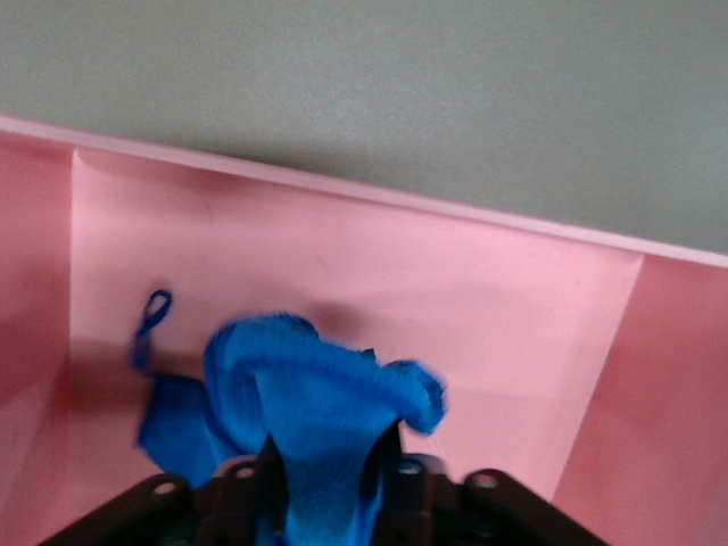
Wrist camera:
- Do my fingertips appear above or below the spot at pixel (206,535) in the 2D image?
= above
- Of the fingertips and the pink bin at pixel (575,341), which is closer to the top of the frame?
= the pink bin at pixel (575,341)
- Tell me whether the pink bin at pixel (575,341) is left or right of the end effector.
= right
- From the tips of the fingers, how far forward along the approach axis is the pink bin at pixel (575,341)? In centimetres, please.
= 10.0
